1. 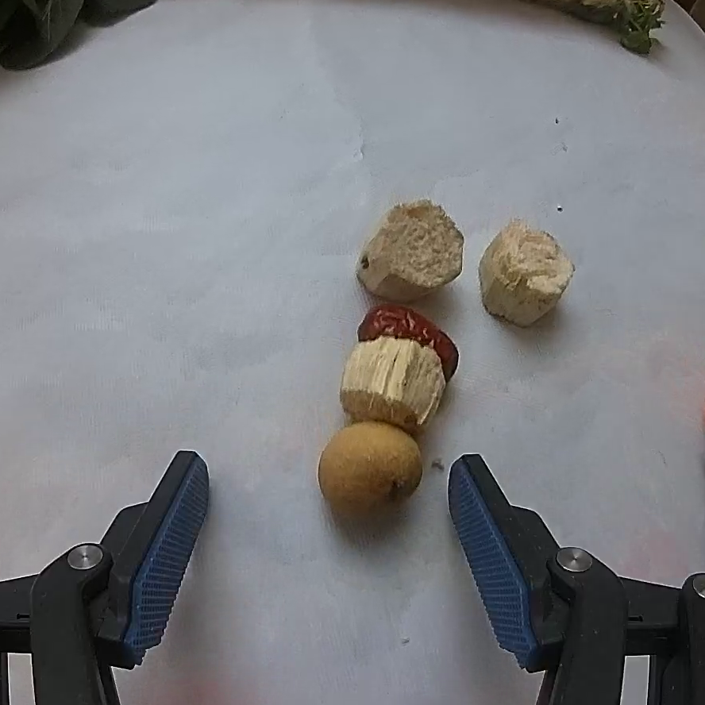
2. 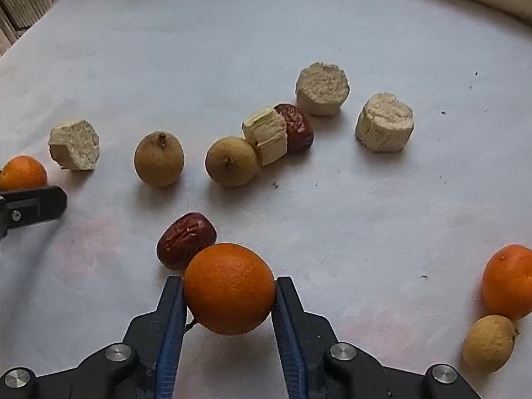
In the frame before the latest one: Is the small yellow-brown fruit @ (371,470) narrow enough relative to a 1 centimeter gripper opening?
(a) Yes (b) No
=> b
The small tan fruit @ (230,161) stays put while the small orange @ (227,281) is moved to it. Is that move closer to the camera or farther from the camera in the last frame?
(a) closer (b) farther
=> b
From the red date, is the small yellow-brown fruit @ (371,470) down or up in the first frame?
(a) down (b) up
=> a
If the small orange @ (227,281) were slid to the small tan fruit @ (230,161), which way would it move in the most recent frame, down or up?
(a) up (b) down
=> a
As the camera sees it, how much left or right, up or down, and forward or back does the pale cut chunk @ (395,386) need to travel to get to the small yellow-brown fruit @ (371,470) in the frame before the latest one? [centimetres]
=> 0.6 centimeters to the left, 1.8 centimeters down and 0.6 centimeters back
